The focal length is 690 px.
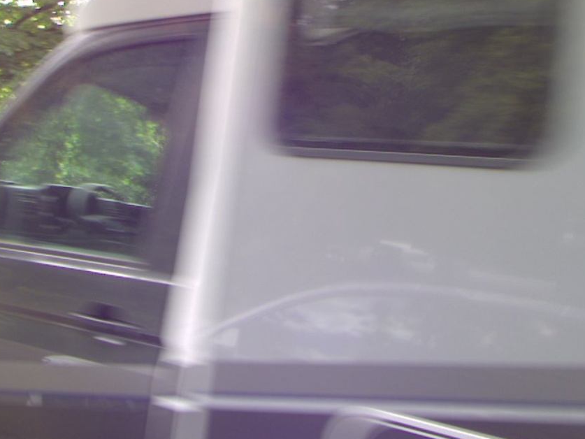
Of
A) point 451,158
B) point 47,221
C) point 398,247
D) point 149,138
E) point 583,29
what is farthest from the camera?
point 47,221

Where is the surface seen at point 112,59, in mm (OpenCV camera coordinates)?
(-603, -513, 2283)

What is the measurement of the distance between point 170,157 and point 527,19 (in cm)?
104

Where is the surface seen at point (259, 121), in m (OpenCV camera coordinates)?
(-0.09, -0.24, 1.76)

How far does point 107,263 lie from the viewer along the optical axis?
2.12 metres

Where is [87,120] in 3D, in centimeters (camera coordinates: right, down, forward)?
(-69, -32, 229)

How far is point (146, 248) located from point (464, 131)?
95cm

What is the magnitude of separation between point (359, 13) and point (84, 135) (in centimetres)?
100

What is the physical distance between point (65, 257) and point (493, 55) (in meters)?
1.42

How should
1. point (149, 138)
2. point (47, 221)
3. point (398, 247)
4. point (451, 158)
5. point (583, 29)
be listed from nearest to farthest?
1. point (583, 29)
2. point (398, 247)
3. point (451, 158)
4. point (149, 138)
5. point (47, 221)

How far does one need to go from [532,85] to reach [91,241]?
1487 mm

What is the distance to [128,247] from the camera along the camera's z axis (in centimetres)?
216

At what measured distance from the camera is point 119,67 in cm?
227

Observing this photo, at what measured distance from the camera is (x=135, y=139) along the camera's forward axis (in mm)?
2113

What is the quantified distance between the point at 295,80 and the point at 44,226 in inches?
44.5

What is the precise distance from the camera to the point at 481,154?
1423mm

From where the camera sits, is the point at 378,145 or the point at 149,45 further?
the point at 149,45

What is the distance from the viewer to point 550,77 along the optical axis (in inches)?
57.2

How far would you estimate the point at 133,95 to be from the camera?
2.49 m

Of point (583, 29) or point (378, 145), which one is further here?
point (378, 145)

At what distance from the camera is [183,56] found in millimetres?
2075

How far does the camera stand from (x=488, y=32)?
163 cm

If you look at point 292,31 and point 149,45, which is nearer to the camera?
point 292,31
